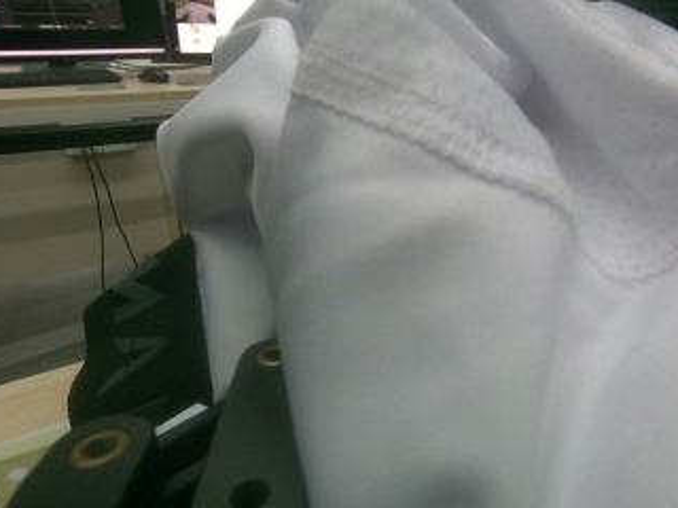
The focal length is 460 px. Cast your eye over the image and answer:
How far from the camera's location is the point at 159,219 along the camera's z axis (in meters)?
1.458

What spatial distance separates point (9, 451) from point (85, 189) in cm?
117.1

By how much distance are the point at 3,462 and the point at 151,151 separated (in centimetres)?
124.6

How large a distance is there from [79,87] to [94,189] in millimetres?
267

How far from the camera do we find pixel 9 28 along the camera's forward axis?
51.48 inches

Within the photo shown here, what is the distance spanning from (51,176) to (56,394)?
3.245ft

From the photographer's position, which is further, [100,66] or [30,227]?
[100,66]

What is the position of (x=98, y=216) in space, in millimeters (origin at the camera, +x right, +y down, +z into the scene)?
(-663, -103, 1315)

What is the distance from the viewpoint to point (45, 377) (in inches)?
17.75

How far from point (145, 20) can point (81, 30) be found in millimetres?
186

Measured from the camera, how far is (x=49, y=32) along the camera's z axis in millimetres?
1361

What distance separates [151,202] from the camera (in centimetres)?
142.7

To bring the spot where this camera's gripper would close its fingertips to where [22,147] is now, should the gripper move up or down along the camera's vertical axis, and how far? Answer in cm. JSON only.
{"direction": "up", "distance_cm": 20.1}

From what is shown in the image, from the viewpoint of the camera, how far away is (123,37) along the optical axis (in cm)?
146.2

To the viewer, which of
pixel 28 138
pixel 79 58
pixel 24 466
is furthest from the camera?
pixel 79 58

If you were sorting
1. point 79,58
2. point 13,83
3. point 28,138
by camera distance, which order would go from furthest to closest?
point 79,58 > point 13,83 > point 28,138

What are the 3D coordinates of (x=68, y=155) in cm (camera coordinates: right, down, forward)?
(-70.3, -25.8, 124.3)

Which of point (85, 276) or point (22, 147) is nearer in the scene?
point (22, 147)

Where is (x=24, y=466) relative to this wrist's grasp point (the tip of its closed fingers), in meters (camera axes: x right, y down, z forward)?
(-0.196, 0.114, 0.160)

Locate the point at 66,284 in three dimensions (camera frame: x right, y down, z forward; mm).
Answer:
(-863, 98, 1515)

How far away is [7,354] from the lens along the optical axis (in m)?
1.256

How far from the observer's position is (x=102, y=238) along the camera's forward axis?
134.5cm

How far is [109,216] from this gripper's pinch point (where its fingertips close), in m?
1.406

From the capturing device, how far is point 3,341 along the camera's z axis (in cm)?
129.8

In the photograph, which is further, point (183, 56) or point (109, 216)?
point (183, 56)

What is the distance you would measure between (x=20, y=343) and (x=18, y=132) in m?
0.686
